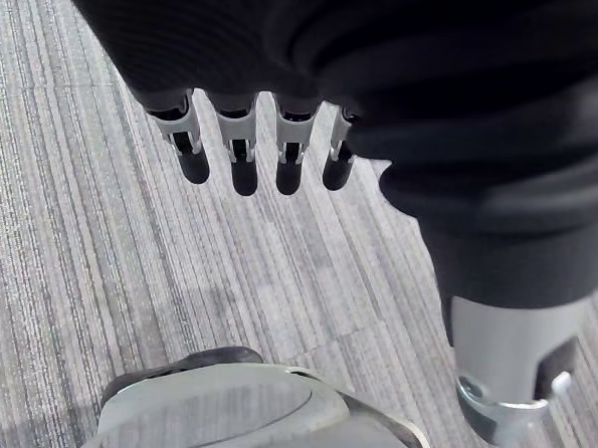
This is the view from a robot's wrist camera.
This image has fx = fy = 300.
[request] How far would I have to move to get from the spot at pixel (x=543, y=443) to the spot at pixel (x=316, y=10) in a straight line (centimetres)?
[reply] 76 centimetres
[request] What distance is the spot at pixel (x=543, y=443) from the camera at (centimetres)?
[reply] 51 centimetres
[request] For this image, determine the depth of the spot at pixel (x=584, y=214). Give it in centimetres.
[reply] 5 centimetres
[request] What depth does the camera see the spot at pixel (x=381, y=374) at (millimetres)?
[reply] 442 millimetres
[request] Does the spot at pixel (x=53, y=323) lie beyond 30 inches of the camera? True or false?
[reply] False
